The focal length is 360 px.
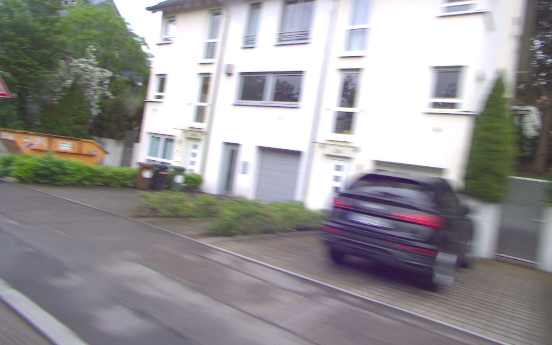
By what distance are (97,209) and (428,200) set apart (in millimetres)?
6793

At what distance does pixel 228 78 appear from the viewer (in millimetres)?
15476

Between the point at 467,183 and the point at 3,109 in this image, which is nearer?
the point at 467,183

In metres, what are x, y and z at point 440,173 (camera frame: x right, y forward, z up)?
(4.80, 10.27, -0.01)

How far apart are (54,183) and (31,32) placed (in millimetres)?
9686

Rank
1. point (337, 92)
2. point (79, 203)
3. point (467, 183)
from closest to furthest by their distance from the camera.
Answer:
point (79, 203) → point (467, 183) → point (337, 92)

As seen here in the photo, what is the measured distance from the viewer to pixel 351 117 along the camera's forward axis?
41.1 ft

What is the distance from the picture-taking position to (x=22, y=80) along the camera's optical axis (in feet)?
59.6

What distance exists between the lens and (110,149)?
2052 cm

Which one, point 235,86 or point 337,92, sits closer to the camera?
point 337,92

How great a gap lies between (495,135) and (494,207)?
1.79m

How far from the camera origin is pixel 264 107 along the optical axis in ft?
46.4

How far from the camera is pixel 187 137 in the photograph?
16796 mm

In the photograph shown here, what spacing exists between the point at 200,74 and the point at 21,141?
7.18 metres

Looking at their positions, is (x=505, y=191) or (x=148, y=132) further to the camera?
(x=148, y=132)

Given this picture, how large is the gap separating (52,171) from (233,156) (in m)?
6.19

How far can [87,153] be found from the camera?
16.5m

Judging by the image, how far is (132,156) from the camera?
19172mm

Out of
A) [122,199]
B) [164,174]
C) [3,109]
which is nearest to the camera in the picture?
[122,199]

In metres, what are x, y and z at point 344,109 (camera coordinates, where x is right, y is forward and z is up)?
(2.31, 12.14, 2.06)

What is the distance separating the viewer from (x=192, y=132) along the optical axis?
1657cm

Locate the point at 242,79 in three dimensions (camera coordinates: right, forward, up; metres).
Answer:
(-1.34, 15.21, 3.71)

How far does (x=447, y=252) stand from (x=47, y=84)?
2010 cm
